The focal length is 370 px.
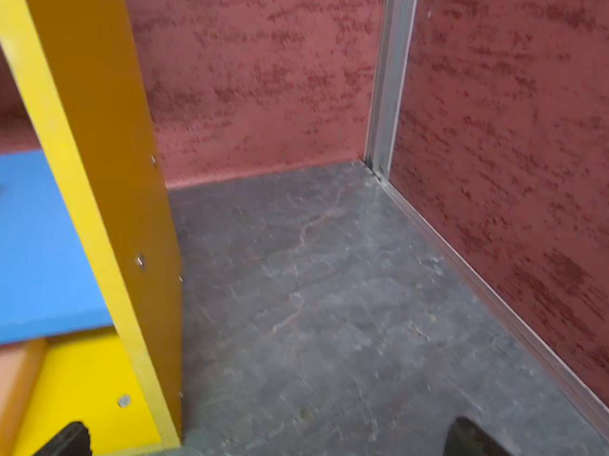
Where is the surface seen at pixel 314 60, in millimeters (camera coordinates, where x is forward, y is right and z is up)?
(539, 11, 227)

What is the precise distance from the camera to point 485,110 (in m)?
0.435

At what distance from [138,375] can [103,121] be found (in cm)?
13.5

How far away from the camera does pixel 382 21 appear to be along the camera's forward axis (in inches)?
21.32

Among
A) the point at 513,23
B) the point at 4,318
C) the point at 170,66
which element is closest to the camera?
the point at 4,318

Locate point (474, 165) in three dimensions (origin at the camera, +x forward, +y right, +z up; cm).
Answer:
(46.4, 19.8, 6.9)

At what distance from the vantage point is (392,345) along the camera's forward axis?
0.336 m

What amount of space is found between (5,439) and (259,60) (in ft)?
1.567

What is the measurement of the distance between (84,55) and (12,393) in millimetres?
229

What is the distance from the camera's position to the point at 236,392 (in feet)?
0.947

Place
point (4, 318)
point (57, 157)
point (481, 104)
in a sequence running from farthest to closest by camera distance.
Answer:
point (481, 104) > point (4, 318) > point (57, 157)

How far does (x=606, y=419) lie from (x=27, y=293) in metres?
0.431

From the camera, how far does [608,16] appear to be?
311 mm

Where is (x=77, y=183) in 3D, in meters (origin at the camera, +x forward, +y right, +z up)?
(0.136, -0.090, 0.017)

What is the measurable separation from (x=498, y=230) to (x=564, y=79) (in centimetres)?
15.7

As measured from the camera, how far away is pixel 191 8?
451 millimetres

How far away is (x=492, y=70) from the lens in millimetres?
417

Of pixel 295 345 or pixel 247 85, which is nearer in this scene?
pixel 295 345

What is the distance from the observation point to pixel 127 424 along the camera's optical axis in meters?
0.251

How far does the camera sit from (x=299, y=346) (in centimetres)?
32.7

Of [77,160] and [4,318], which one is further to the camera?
[4,318]
